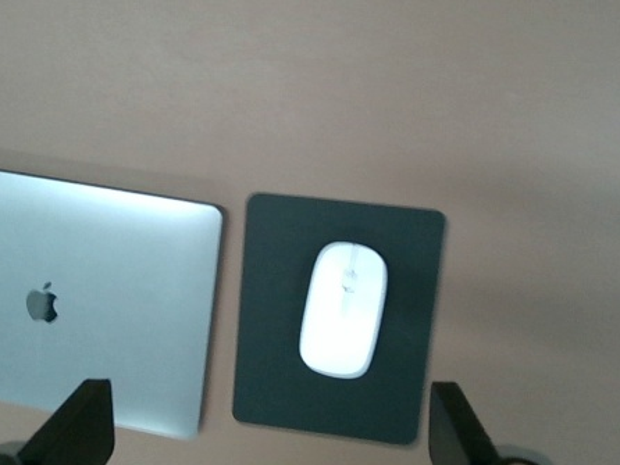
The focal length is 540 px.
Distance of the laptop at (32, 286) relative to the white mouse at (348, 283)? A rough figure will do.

27 centimeters.

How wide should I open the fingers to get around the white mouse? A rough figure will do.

6 centimeters.

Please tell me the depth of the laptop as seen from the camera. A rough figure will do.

47 centimeters.

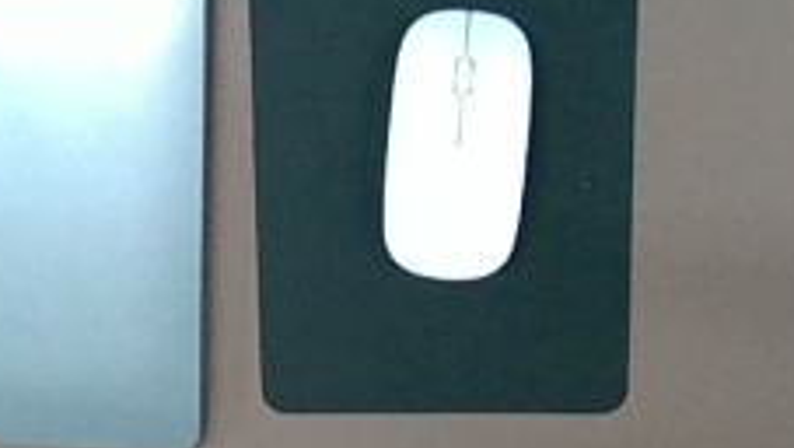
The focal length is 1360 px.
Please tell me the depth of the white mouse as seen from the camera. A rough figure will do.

56 centimeters.

